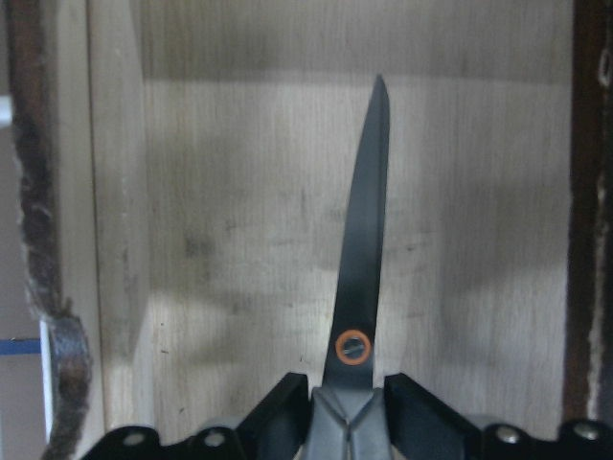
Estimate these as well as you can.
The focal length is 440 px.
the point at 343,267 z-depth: 5.5 in
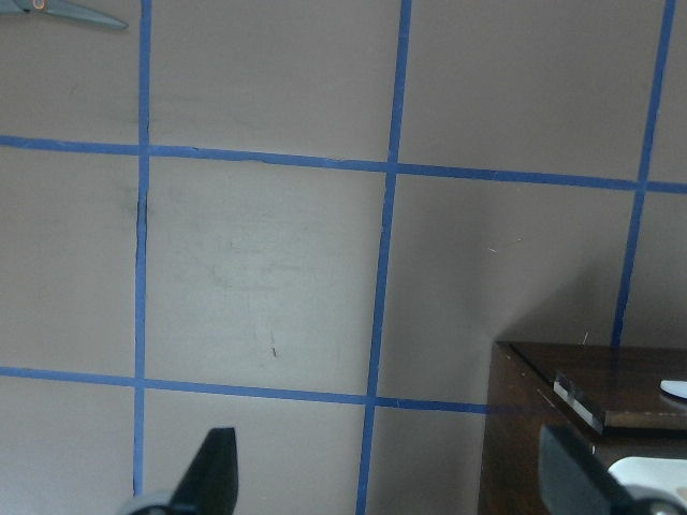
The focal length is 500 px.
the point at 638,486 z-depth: 11.2 in
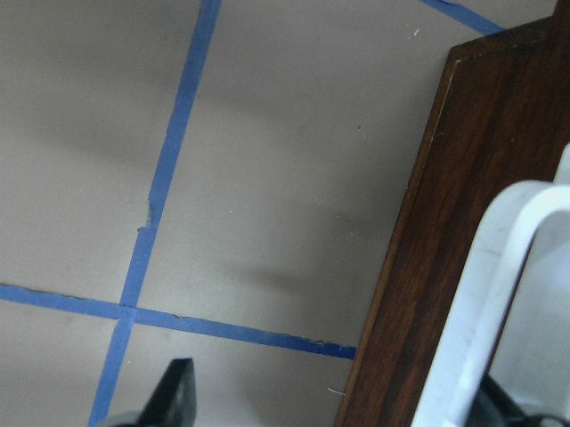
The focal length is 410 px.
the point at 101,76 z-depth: 8.7 in
